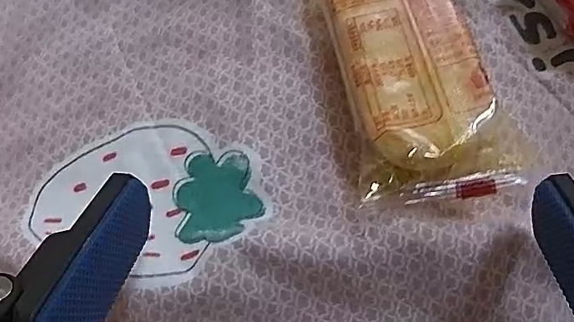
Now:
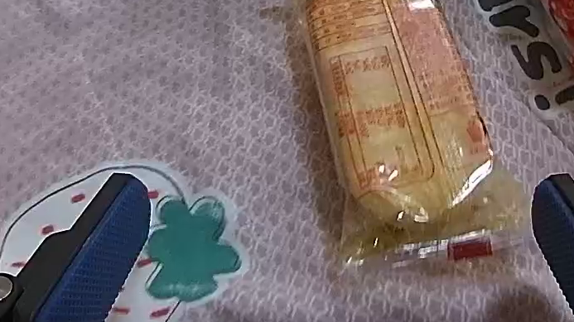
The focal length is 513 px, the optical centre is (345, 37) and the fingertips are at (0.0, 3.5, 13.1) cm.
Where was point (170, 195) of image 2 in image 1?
[197, 150]
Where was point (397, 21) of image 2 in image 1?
out of view
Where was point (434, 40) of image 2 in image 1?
[439, 3]
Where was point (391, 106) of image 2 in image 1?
[402, 59]
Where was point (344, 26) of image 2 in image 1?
out of view
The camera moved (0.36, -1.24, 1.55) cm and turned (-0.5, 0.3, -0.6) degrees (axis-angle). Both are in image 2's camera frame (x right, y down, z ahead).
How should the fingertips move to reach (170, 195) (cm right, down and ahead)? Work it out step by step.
Match in image 1: (197, 150)
Lens distortion: too large to triangulate
Estimated depth ~ 13.7 cm
Right of the camera ~ -5.1 cm
Down from the camera ~ 4.6 cm
From the fingertips = (right, down, depth) - fingertips = (-5.1, 4.6, 13.7) - (0.0, 3.5, 13.1) = (-5.1, 1.1, 0.6) cm
Would the fingertips close on that exact spot? no
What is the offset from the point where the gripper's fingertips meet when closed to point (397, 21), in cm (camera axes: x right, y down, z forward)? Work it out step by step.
Match in image 1: out of view, so can't triangulate
Estimated depth ~ 14.4 cm
Right of the camera = (x - centre x) * depth / focal length = (397 - 345) * 14.4 / 513 = 1.5 cm
Down from the camera = (y - centre y) * depth / focal length = (21 - 37) * 14.4 / 513 = -0.4 cm
From the fingertips = (right, down, depth) - fingertips = (1.5, -0.4, 14.4) - (0.0, 3.5, 13.1) = (1.5, -3.9, 1.3) cm
Would the fingertips close on that exact spot? no
